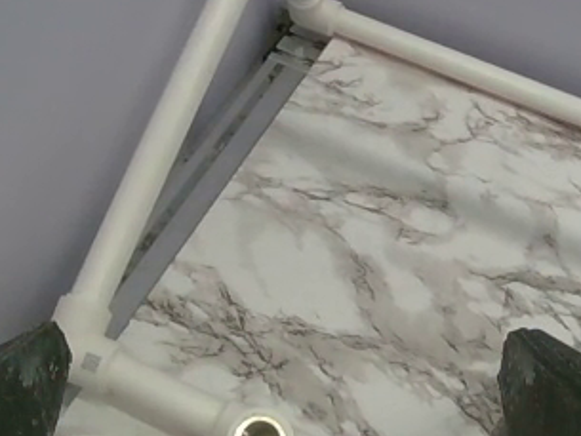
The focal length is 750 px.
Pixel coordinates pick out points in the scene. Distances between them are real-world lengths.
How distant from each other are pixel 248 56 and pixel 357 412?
35.4 cm

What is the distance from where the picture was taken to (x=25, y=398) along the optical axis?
128 millimetres

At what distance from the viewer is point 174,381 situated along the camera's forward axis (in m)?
0.456

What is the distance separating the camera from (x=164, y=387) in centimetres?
45.2

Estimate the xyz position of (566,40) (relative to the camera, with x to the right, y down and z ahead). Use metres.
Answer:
(0.240, -0.154, 0.646)

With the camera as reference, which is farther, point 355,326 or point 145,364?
point 355,326

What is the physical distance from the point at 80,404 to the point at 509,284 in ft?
1.045

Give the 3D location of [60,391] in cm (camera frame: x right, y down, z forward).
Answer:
(-4.6, 3.4, 14.7)

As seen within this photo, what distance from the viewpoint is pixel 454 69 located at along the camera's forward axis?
2.262 ft

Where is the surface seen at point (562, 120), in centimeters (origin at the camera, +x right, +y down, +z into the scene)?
(25.0, -8.9, 67.8)

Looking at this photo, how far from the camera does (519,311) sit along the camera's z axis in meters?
0.544

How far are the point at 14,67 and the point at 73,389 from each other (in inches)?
7.90

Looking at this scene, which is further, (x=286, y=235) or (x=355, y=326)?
(x=286, y=235)

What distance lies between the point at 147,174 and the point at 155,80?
92 millimetres

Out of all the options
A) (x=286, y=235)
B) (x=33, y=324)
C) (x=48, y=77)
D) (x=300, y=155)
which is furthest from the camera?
(x=300, y=155)

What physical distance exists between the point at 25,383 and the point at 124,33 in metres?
0.386

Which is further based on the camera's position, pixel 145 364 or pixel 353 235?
pixel 353 235

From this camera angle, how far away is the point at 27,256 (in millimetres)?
476

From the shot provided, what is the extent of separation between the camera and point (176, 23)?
540 millimetres

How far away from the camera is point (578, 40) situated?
2.102 ft

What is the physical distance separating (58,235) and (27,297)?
0.046m

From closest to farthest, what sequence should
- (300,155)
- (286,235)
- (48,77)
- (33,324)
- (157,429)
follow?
(48,77) → (157,429) → (33,324) → (286,235) → (300,155)

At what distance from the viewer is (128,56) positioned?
49.8 cm
